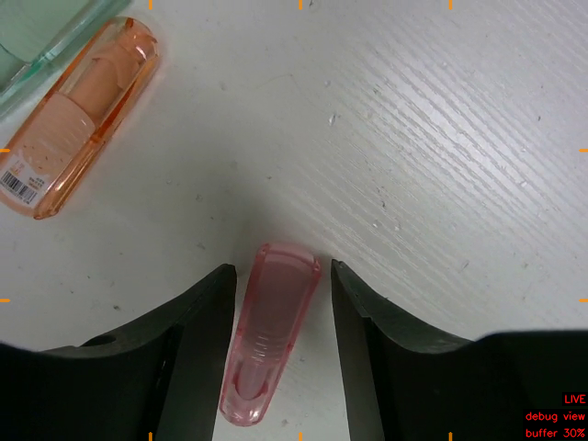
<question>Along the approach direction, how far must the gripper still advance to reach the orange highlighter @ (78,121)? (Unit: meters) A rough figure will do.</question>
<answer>0.03 metres.</answer>
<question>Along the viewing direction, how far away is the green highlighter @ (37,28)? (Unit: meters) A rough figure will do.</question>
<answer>0.12 metres.</answer>
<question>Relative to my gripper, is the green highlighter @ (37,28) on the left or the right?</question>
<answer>Left.</answer>
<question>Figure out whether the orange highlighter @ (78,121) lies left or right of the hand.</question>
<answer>Left.</answer>
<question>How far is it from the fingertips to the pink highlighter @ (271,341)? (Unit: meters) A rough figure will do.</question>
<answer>0.03 metres.</answer>
